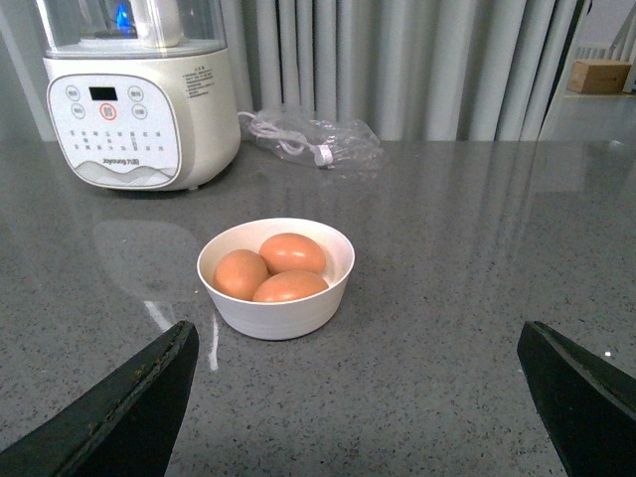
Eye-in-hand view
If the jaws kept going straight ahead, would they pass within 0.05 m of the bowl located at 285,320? no
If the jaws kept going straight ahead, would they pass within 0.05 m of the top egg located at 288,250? no
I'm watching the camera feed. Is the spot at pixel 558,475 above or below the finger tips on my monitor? The spot at pixel 558,475 appears below the finger tips in the 2D image.
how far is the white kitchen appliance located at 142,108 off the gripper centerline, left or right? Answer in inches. 7.9 in to the left, approximately.
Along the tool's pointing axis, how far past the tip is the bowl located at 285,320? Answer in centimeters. 12.6 cm or so.
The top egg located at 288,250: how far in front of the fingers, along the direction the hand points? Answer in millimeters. Something like 195 mm.
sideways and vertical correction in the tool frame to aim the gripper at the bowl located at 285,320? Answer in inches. The in-plane displacement from the gripper axis to the bowl located at 285,320 amounts to 1.2 in to the left and 4.2 in down.
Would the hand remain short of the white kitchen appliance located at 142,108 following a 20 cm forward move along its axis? yes
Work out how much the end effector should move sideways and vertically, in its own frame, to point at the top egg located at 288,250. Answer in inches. Move 1.3 in to the left and 3.7 in down.
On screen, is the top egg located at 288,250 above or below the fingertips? The top egg located at 288,250 appears above the fingertips in the photo.
